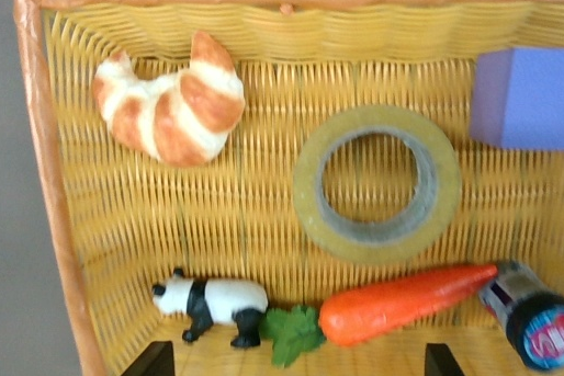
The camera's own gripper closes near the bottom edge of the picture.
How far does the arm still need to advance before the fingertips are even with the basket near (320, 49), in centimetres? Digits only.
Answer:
15.2
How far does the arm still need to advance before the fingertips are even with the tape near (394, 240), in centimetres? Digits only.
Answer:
13.6
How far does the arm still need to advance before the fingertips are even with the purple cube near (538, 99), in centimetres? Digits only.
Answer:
10.6
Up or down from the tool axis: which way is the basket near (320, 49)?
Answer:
up
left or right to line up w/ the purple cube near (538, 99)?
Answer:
right
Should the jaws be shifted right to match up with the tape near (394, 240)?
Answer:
yes
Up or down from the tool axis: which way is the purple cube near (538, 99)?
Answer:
up
